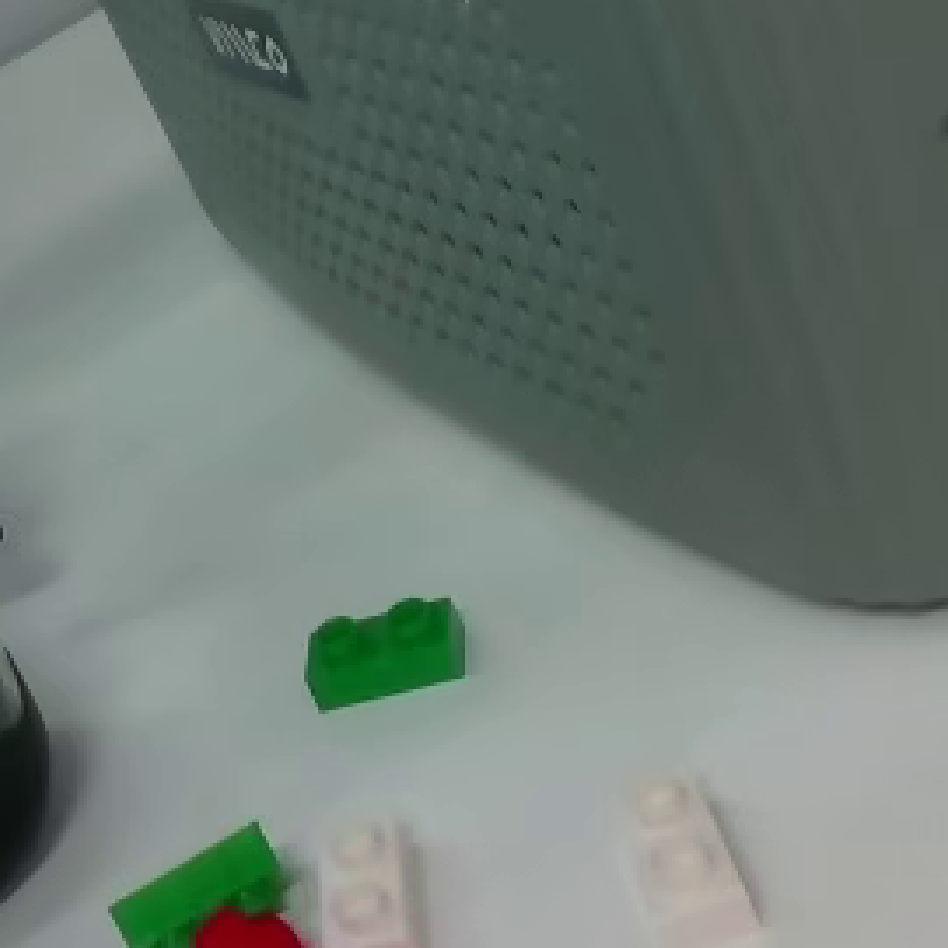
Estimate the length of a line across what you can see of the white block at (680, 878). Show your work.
Physical size ≈ 1.7 cm
Edges: (638, 895), (733, 859)
Size in pixels = √((733 - 638)² + (895 - 859)²) = 102 px
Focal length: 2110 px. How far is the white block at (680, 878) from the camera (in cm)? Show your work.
Depth = focal length × physical size / size in pixels = 2110 × 1.7 / 102 = 35.2 cm
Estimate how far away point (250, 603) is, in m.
0.482
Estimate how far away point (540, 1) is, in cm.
34.5
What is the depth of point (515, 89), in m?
0.370
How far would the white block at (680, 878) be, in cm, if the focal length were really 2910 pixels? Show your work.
Depth = focal length × physical size / size in pixels = 2910 × 1.7 / 102 = 48.5 cm
